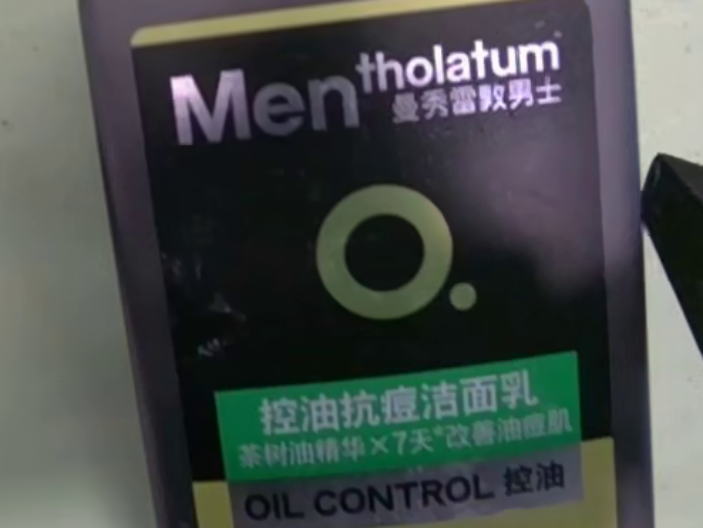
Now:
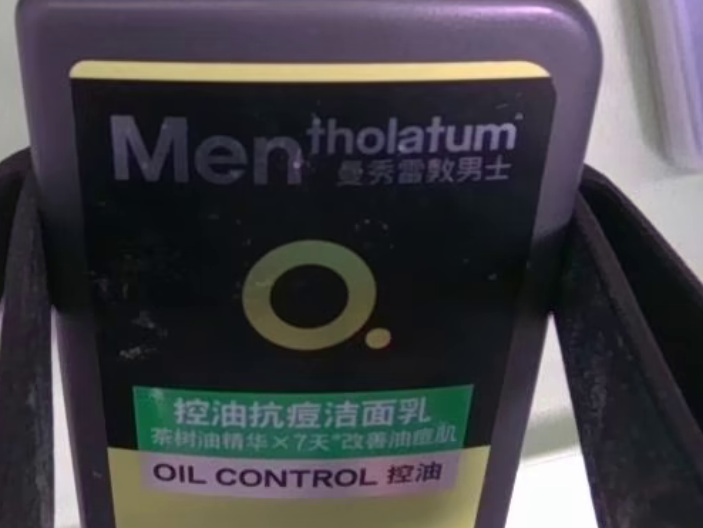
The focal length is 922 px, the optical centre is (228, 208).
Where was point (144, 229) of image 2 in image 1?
moved
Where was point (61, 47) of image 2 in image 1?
moved
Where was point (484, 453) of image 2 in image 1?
moved
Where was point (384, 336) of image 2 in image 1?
moved
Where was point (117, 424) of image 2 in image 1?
moved
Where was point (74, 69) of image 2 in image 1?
moved
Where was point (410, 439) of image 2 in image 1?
moved
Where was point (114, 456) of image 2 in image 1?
moved
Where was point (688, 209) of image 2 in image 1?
out of view
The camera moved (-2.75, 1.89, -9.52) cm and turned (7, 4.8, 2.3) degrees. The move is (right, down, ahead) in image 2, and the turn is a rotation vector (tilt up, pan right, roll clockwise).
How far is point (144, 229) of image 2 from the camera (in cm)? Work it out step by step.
In image 1: it moved, so can't triangulate
Depth by eye ≈ 11.5 cm
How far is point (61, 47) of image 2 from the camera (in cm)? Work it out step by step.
In image 1: it moved, so can't triangulate
Depth by eye ≈ 10.5 cm
